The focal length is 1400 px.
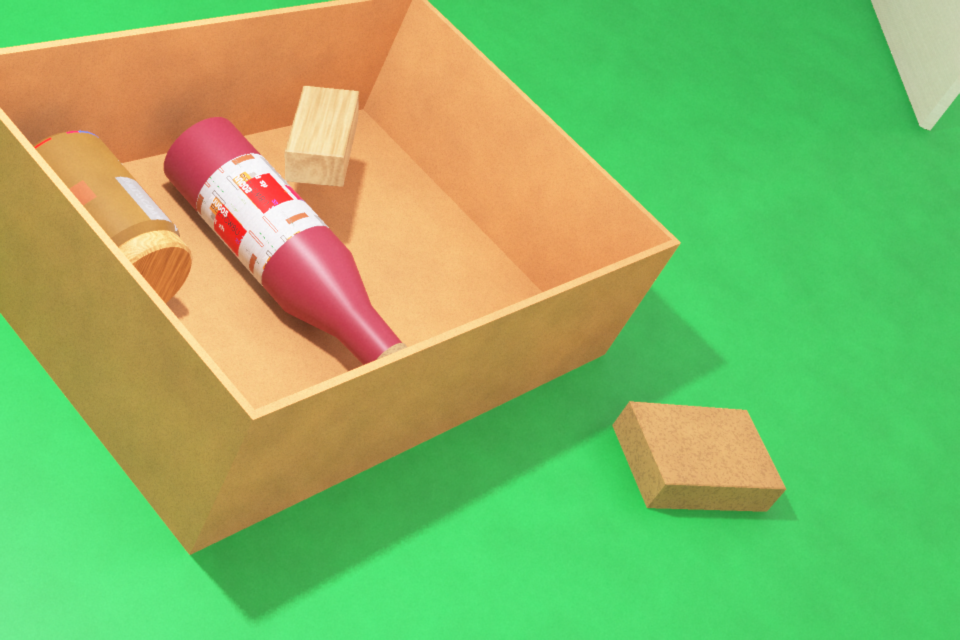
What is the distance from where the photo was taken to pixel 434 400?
34.84 inches

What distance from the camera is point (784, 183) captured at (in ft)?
4.55

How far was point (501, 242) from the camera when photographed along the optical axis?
3.634 feet

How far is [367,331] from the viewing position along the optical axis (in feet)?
3.00

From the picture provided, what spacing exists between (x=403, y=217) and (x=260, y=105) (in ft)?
0.45

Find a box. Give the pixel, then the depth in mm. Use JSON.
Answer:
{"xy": [697, 458], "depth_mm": 988}

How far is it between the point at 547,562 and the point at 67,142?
1.321 feet

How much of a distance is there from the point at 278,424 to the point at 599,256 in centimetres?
37.6

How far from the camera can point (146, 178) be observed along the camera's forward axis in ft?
3.27

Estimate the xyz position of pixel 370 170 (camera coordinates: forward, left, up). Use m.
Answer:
(1.113, 0.087, 0.119)

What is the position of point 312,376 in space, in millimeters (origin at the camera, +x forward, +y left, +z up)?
(926, 111, -37)

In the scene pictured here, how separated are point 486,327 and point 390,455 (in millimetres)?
115

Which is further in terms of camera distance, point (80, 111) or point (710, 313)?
point (710, 313)

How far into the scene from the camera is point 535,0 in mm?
1443

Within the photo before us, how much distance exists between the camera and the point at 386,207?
1.09m

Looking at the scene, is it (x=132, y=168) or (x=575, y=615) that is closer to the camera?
(x=575, y=615)

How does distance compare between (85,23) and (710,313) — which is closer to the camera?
(85,23)

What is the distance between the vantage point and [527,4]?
1.43 meters
